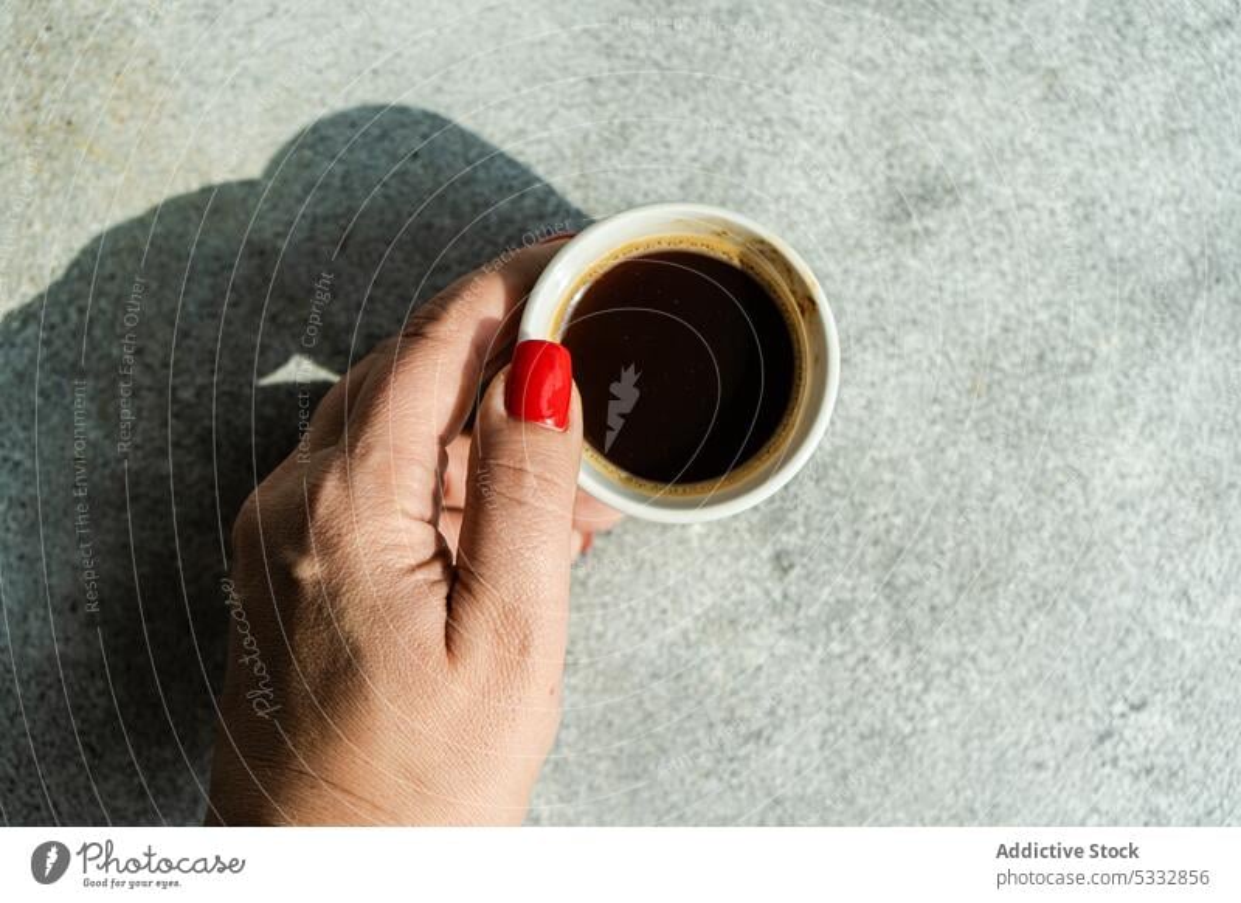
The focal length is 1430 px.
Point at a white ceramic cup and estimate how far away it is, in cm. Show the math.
Location: (805, 340)
Edges: (632, 210), (771, 492)
Apparent span = √((771 − 632)² + (492 − 210)²) = 314 px
Actual span ≈ 6.2 cm
Depth = focal length × actual span ÷ apparent span = 1430 × 6.2 ÷ 314 = 28.2 cm
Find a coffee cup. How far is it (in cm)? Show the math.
Location: (691, 359)
Edges: (629, 210), (750, 505)
Apparent span = √((750 − 629)² + (505 − 210)²) = 319 px
Actual span ≈ 6.6 cm
Depth = focal length × actual span ÷ apparent span = 1430 × 6.6 ÷ 319 = 29.6 cm
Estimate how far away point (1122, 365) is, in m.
0.32
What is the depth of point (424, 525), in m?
0.29
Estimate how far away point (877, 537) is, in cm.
32.3
